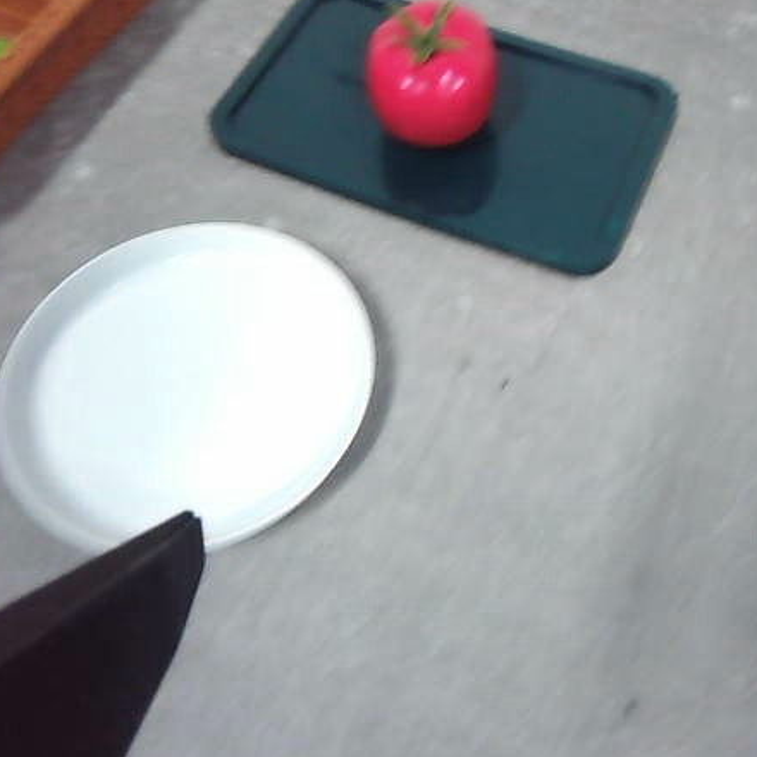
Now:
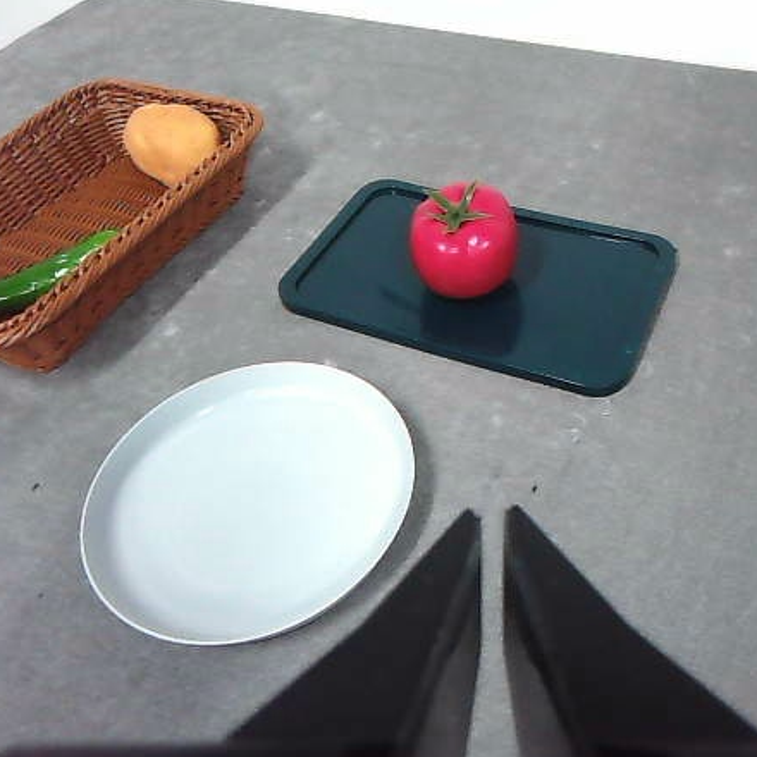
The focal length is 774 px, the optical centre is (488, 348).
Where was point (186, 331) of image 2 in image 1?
[102, 172]
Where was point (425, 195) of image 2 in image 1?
[384, 6]
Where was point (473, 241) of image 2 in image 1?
[445, 78]
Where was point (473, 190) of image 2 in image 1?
[448, 12]
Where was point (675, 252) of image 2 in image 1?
[675, 99]
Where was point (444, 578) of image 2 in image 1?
on the gripper
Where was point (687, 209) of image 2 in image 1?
[694, 41]
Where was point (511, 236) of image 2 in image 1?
[489, 73]
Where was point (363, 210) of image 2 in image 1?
[309, 21]
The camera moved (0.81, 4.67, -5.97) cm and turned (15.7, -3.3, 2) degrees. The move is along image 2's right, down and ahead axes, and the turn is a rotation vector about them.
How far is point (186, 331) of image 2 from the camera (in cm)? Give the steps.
Same point in image 1: (102, 172)
Lens distortion: small
Corrected for the turn = (102, 172) rotated by (-15.7, 3.3, -2) degrees = (162, 401)
Parallax in y = 401 − 331 = 70 px
Pixels from centre = 401 − 348 = 53 px
Depth = (focal length × move down − pixels from centre × move ahead) / parallax = (774 × 4.67 − 53 × (-5.97)) / 70 = (3614.58 − (-316.41)) / 70 = 3930.99 / 70 = 56.2 cm
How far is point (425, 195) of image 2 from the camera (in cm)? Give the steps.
Same point in image 1: (384, 6)
Lens distortion: small
Corrected for the turn = (384, 6) rotated by (-15.7, 3.3, -2) degrees = (428, 241)
Parallax in y = 241 − 195 = 46 px
Pixels from centre = 241 − 348 = -107 px
Depth = (focal length × move down − pixels from centre × move ahead) / parallax = (774 × 4.67 − (-107) × (-5.97)) / 46 = (3614.58 − 638.79) / 46 = 2975.79 / 46 = 64.7 cm
